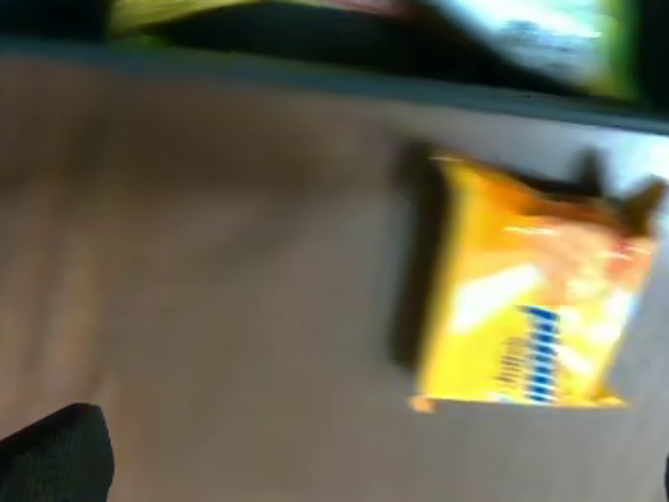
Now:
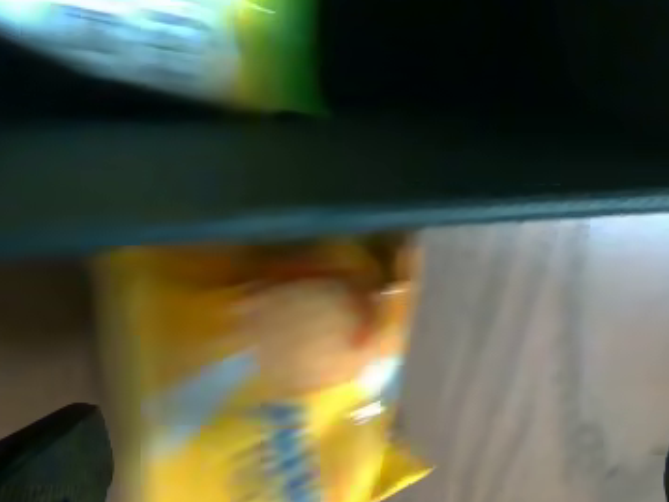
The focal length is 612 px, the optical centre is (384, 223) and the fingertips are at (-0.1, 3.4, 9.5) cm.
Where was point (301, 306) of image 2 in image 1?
[577, 239]
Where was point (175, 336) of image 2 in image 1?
[490, 242]
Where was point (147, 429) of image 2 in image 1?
[453, 308]
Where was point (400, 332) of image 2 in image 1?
[641, 276]
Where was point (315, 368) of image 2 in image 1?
[578, 287]
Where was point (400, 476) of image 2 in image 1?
[606, 395]
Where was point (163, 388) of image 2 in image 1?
[472, 279]
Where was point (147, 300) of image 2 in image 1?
[478, 213]
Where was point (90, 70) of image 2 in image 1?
[514, 58]
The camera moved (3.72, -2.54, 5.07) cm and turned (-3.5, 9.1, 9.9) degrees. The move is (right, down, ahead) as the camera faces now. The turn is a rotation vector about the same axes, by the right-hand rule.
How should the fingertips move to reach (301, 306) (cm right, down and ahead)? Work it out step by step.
Match in image 1: (577, 239)
Lens distortion: small
With the camera's turn undone = (577, 239) rotated by (3.5, -9.1, -9.9) degrees = (472, 178)
Shift in x = 472 - 301 = 171 px
Pixels from centre = 472 - 384 = 88 px
Depth = (focal length × move right - pixels from centre × move ahead) / shift = (612 × 3.72 - 88 × 5.07) / 171 = (2276.64 - 446.16) / 171 = 1830.48 / 171 = 10.7 cm
Right of the camera = (x - centre x) × depth / focal length = (301 - 384) × 10.7 / 612 = -1.5 cm
Down from the camera = (y - centre y) × depth / focal length = (306 - 223) × 10.7 / 612 = 1.5 cm
From the fingertips = (right, down, depth) - fingertips = (-1.5, 1.5, 10.7) - (-0.1, 3.4, 9.5) = (-1.4, -1.9, 1.2) cm
Is that point where the fingertips would close? no
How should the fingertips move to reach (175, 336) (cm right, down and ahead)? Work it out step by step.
Match in image 1: (490, 242)
Lens distortion: small
With the camera's turn undone = (490, 242) rotated by (3.5, -9.1, -9.9) degrees = (391, 195)
Shift in x = 391 - 175 = 216 px
Pixels from centre = 391 - 384 = 7 px
Depth = (focal length × move right - pixels from centre × move ahead) / shift = (612 × 3.72 - 7 × 5.07) / 216 = (2276.64 - 35.49) / 216 = 2241.15 / 216 = 10.4 cm
Right of the camera = (x - centre x) × depth / focal length = (175 - 384) × 10.4 / 612 = -3.6 cm
Down from the camera = (y - centre y) × depth / focal length = (336 - 223) × 10.4 / 612 = 1.9 cm
From the fingertips = (right, down, depth) - fingertips = (-3.6, 1.9, 10.4) - (-0.1, 3.4, 9.5) = (-3.5, -1.5, 0.9) cm
Is that point where the fingertips would close? maybe
